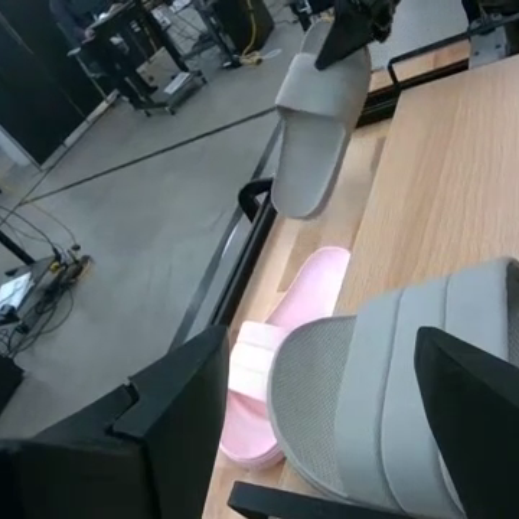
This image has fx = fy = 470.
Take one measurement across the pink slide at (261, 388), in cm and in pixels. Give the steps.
Actual size ≈ 23.6 cm
Edge pixels: (236, 463), (307, 258)
Apparent size = √((307 − 236)² + (463 − 258)²) = 217 px
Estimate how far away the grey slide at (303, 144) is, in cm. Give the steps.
Actual size ≈ 19.4 cm
Edge pixels: (279, 210), (334, 63)
Apparent size = √((334 − 279)² + (210 − 63)²) = 157 px
Depth = focal length × actual size / apparent size = 470 × 19.4 / 157 = 58.1 cm
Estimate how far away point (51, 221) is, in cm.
401.2
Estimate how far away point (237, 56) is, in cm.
432.9
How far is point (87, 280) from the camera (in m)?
2.974
